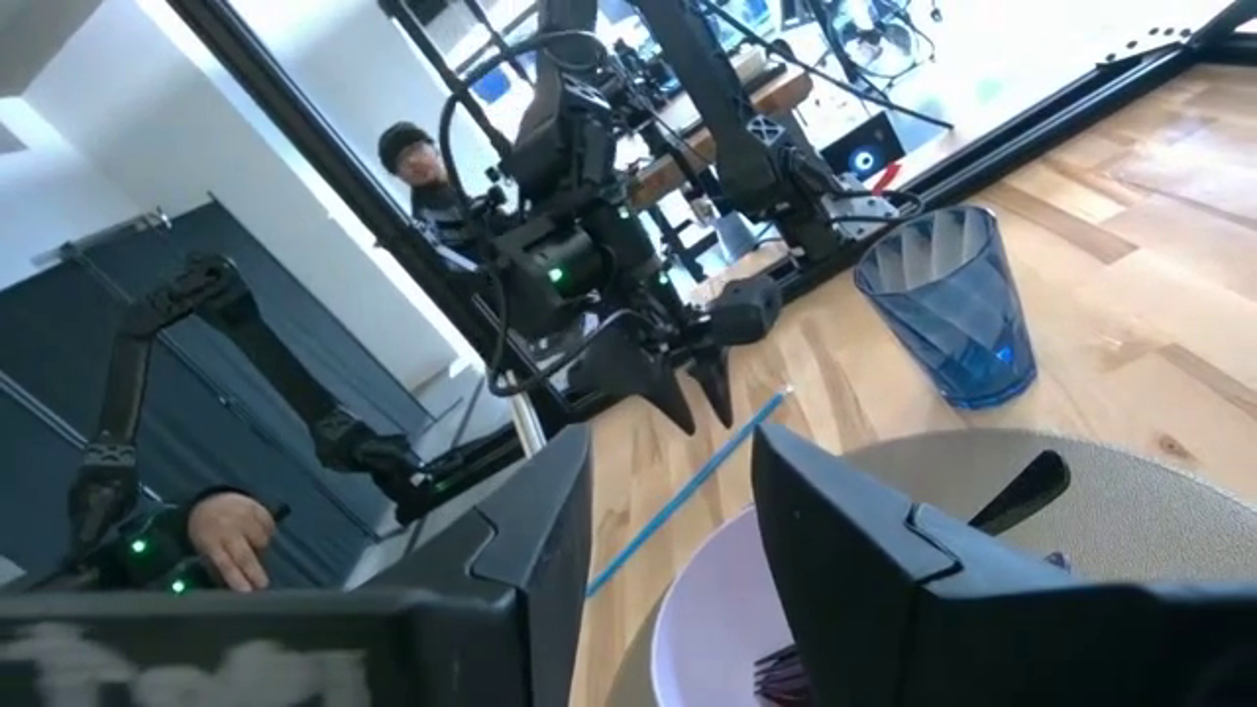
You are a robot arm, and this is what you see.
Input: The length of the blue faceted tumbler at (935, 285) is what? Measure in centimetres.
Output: 13.1
